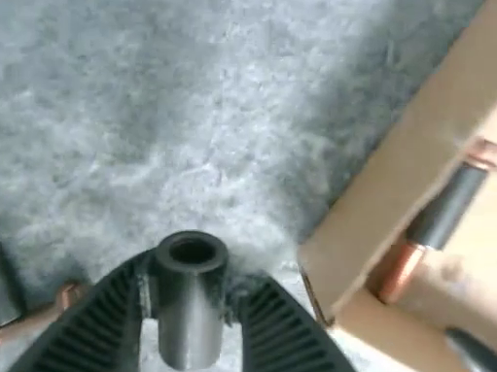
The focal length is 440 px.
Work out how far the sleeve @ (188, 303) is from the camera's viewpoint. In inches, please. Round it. Roughly 4 inches.
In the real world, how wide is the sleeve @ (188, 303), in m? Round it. Roughly 0.02 metres.
